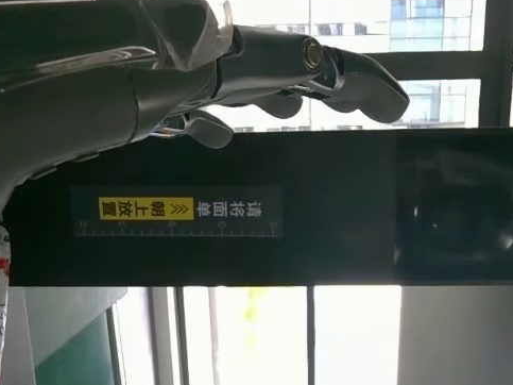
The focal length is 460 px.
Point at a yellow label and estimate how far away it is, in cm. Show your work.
Pixel: (118, 208)
Edge pixels: (99, 208), (193, 208)
Size in the image = 193 - 99 = 94 px
True size ~ 9.4 cm
Distance = focal length * true size / size in the image = 460 * 9.4 / 94 = 46.0 cm
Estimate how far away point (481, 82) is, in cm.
258.7
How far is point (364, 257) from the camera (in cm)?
44.3
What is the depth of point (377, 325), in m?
2.867
